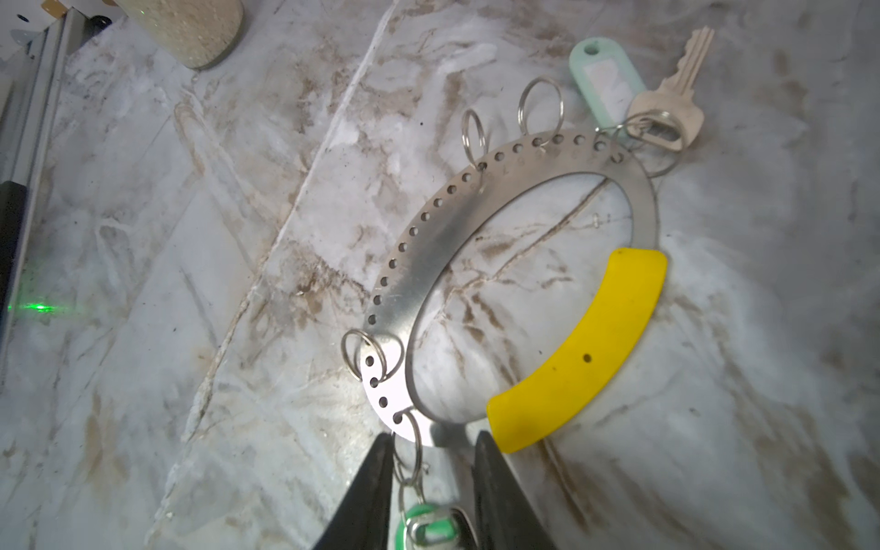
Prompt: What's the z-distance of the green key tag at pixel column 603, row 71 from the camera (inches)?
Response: 5.1 inches.

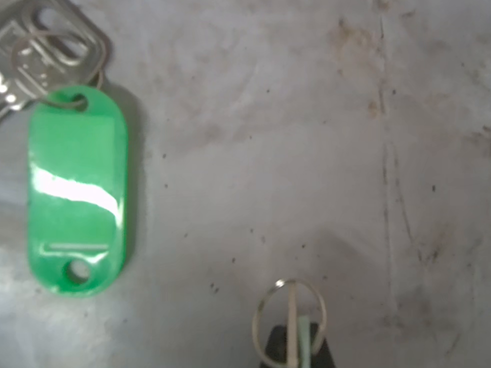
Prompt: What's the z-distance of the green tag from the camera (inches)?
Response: 3.2 inches.

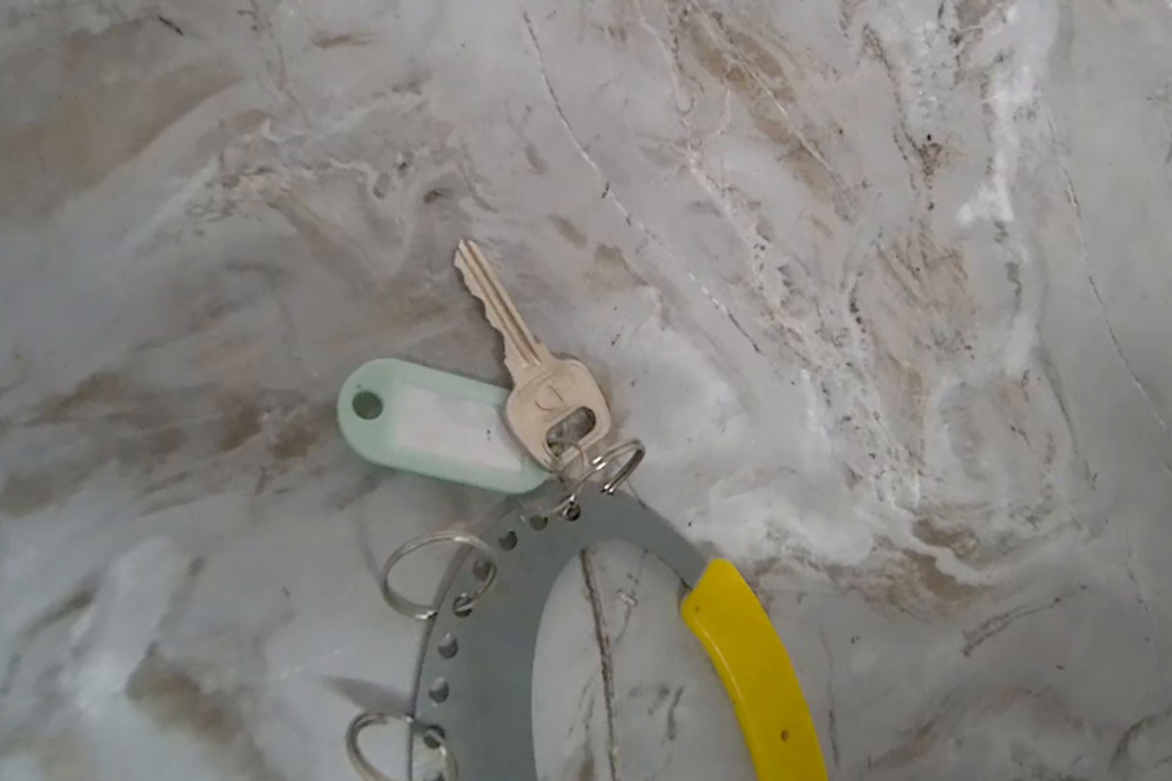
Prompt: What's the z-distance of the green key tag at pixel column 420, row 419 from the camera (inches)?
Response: 7.4 inches.

